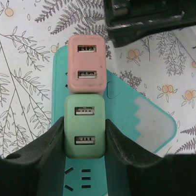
Input: Please report the distance between the lens and the teal socket strip at x=145, y=123.
Output: 170 millimetres
Input: Not the length, the width: how wide is the green plug at x=84, y=109?
Output: 26 millimetres
Input: How long would the green plug at x=84, y=109 be if I held it up to a ruler?
Output: 40 millimetres
Input: So how far is the teal socket strip at x=145, y=123 from the green plug at x=84, y=109?
Output: 73 millimetres
